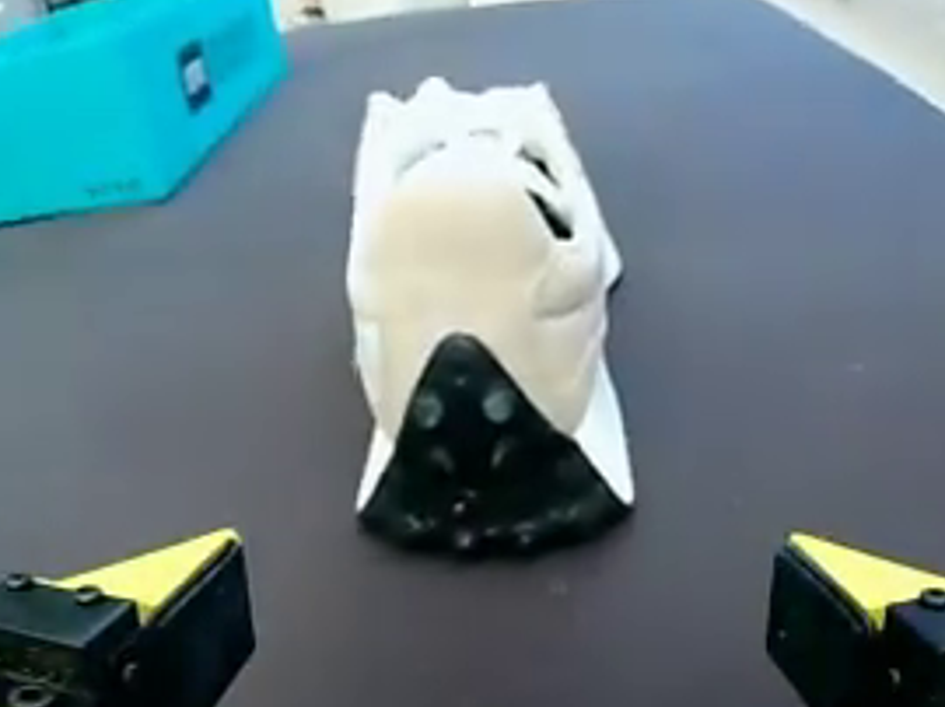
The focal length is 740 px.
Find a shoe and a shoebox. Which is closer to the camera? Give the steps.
Shoe: pixel (474, 267), depth ~ 20.1 cm
Shoebox: pixel (99, 99), depth ~ 48.0 cm
Comparison: 20.1 < 48.0
Answer: shoe
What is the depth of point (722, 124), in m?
0.554
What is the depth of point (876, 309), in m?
0.327
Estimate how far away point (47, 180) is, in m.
0.510
